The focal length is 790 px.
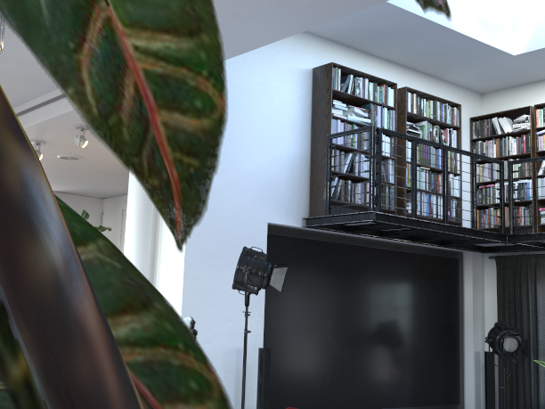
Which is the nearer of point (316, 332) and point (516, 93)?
point (316, 332)

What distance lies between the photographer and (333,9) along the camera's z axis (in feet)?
19.7

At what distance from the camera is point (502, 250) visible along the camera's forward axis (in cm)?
993

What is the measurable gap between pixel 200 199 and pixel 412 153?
23.7 ft

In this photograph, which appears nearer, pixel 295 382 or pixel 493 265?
pixel 295 382

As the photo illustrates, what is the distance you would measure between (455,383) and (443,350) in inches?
18.0

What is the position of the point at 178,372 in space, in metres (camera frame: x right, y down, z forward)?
(-0.07, 0.12, 0.57)

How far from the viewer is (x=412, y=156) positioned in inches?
314

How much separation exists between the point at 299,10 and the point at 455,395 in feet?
18.5

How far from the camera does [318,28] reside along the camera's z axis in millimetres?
8320

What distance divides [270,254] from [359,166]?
4.51 feet

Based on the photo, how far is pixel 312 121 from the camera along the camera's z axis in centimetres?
833

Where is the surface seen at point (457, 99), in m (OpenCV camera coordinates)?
(2.35, -1.34, 10.11)

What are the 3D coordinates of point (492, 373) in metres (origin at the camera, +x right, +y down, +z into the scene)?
(2.64, 2.03, 9.69)

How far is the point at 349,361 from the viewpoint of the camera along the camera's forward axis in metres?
8.58

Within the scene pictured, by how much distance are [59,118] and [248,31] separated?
9.42 feet

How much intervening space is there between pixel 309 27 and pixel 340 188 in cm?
226

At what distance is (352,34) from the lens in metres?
8.44

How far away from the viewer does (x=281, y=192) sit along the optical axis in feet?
26.2

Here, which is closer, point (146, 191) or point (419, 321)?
point (146, 191)

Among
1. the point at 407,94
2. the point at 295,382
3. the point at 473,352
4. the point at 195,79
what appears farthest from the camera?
the point at 473,352

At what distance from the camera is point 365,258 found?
889 centimetres

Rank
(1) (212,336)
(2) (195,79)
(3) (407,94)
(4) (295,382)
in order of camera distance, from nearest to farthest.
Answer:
(2) (195,79) < (1) (212,336) < (4) (295,382) < (3) (407,94)
